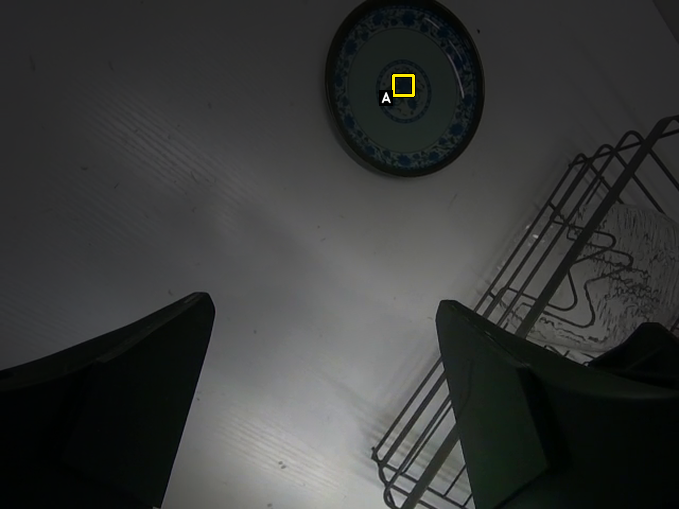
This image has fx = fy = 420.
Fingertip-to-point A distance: 28 cm.
